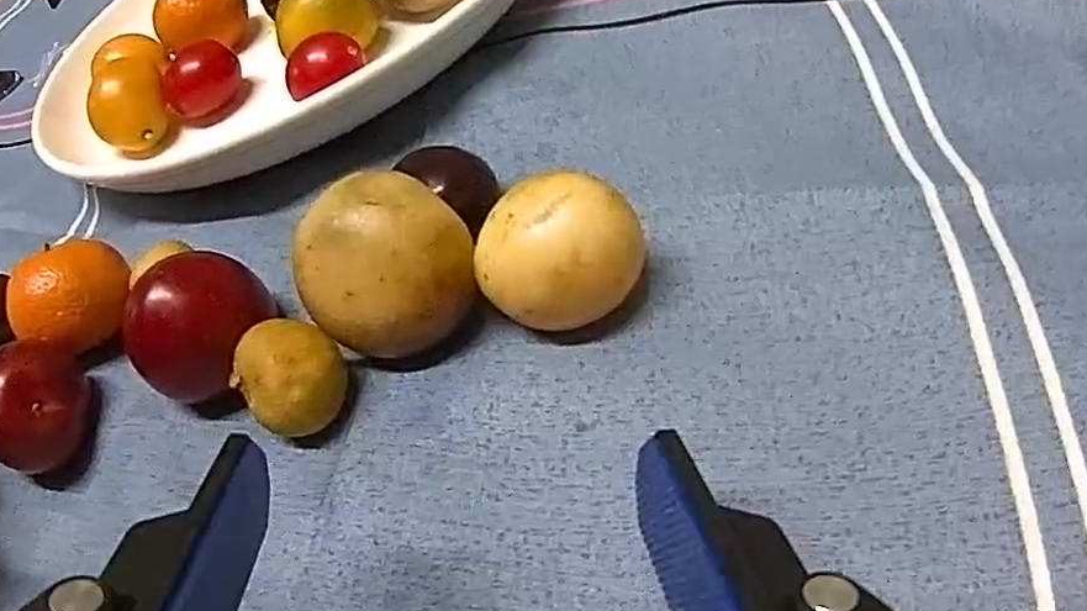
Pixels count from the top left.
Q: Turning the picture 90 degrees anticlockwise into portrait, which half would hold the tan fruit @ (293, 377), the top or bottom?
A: bottom
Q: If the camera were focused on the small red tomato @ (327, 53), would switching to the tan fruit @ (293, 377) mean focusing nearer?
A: yes
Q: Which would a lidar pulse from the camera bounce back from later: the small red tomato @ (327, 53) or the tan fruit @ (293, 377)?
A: the small red tomato
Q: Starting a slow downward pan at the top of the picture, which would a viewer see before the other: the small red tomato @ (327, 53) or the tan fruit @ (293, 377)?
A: the small red tomato
